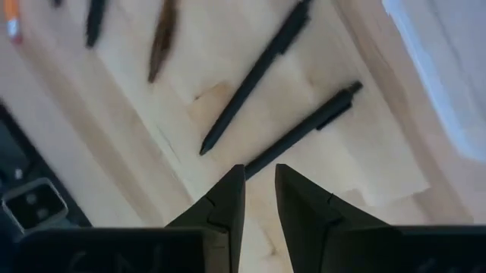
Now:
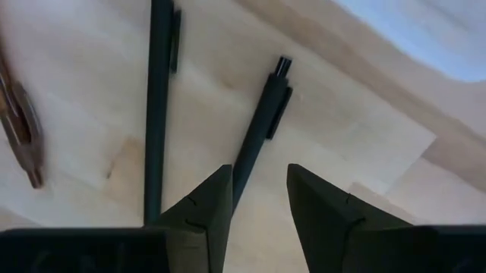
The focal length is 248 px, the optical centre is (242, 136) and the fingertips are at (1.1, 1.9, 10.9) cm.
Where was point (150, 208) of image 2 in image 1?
[211, 137]
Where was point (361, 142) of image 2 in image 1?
[375, 163]
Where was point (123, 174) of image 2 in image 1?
[205, 103]
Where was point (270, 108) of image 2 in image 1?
[330, 111]
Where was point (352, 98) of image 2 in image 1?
[387, 131]
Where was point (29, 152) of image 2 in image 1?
[158, 57]
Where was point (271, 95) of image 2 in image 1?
[336, 103]
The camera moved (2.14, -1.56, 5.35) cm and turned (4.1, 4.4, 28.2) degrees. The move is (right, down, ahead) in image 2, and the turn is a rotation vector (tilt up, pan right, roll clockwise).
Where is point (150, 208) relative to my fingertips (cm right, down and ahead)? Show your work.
Same point in image 1: (211, 137)
Lens distortion: small
With the camera's turn undone = (211, 137) rotated by (-4.1, -4.4, -28.2) degrees = (201, 174)
Shift in x = 201 - 150 = 51 px
Pixels from centre = 201 - 242 = -41 px
Depth = (focal length * move right - pixels from centre * move ahead) / shift = (248 * 2.14 - (-41) * 5.35) / 51 = (530.72 - (-219.35)) / 51 = 750.07 / 51 = 14.7 cm
Right of the camera = (x - centre x) * depth / focal length = (150 - 242) * 14.7 / 248 = -5.5 cm
Down from the camera = (y - centre y) * depth / focal length = (208 - 136) * 14.7 / 248 = 4.3 cm
From the fingertips = (right, down, depth) - fingertips = (-5.5, 4.3, 14.7) - (1.1, 1.9, 10.9) = (-6.6, 2.4, 3.8) cm
If I closed now, would that point be between the fingertips? no
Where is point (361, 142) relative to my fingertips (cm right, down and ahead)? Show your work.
Same point in image 1: (375, 163)
Lens distortion: small
With the camera's turn undone = (375, 163) rotated by (-4.1, -4.4, -28.2) degrees = (353, 120)
Shift in y = 120 - 142 = -22 px
Pixels from centre = 120 - 136 = -16 px
Depth = (focal length * move down - pixels from centre * move ahead) / shift = (248 * (-1.56) - (-16) * 5.35) / (-22) = (-386.88 - (-85.6)) / (-22) = -301.28 / (-22) = 13.7 cm
Right of the camera = (x - centre x) * depth / focal length = (361 - 242) * 13.7 / 248 = 6.6 cm
Down from the camera = (y - centre y) * depth / focal length = (142 - 136) * 13.7 / 248 = 0.3 cm
From the fingertips = (right, down, depth) - fingertips = (6.6, 0.3, 13.7) - (1.1, 1.9, 10.9) = (5.5, -1.6, 2.8) cm
If I closed now, would that point be between the fingertips? no
